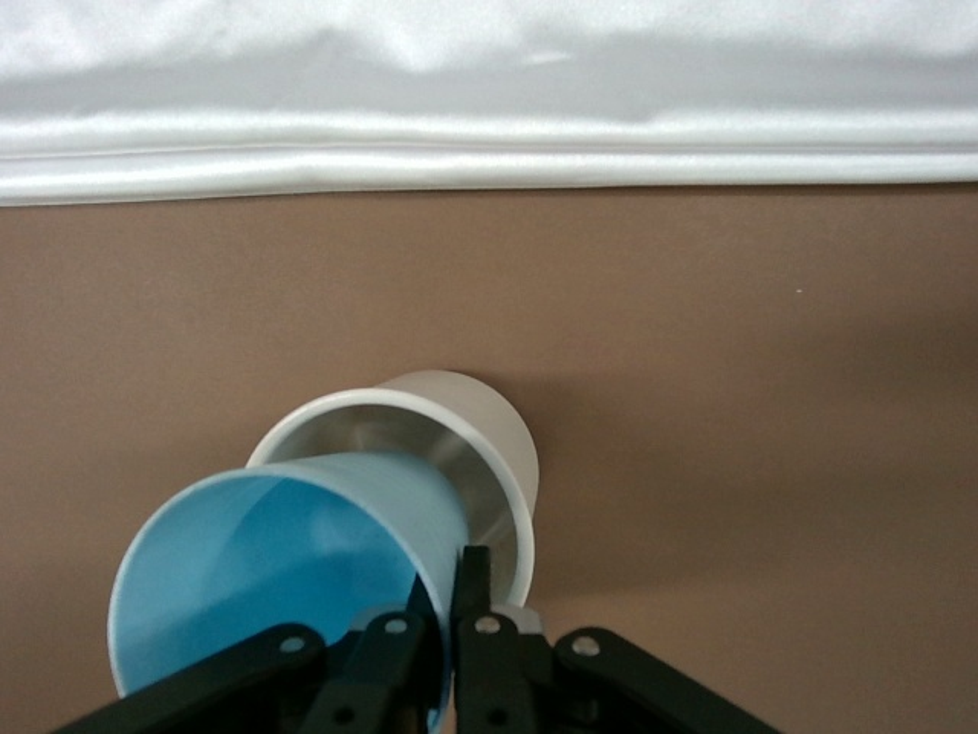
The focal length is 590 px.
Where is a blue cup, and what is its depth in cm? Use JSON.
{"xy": [314, 542], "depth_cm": 19.6}
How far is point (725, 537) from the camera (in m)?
0.24
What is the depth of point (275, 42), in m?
0.24
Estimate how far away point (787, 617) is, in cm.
24.4
